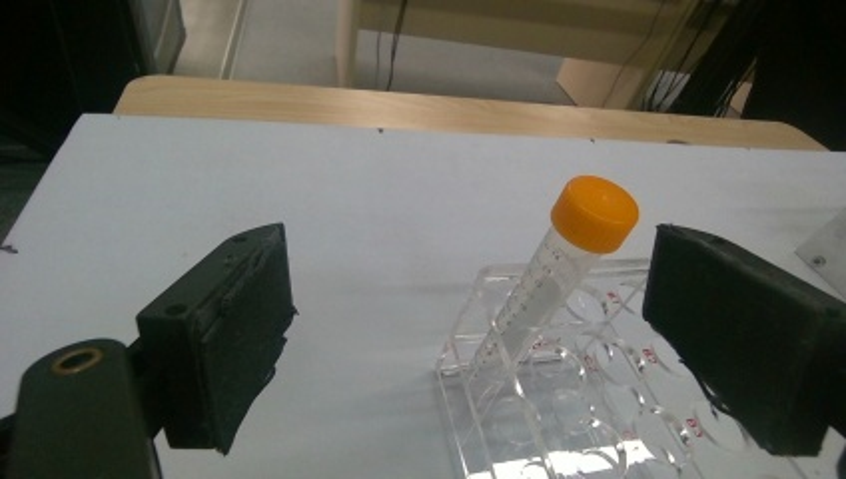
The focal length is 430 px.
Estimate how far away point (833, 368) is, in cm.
6.6
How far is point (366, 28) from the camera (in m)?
1.398
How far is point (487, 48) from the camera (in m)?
2.377
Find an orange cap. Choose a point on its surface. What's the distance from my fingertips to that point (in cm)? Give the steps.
Where the fingertips would meet: pixel (460, 246), depth ≈ 11.2 cm
Orange cap: pixel (595, 210), depth ≈ 11.1 cm
Forward = object depth − fingertip depth = 11.1 − 11.2 = -0.1 cm
Right of the fingertips ≈ 3.5 cm
Down from the fingertips ≈ -0.9 cm
Straight-line distance = √(forward² + right² + down²) = √((-0.1)² + 3.5² + (-0.9)²) = 3.6 cm
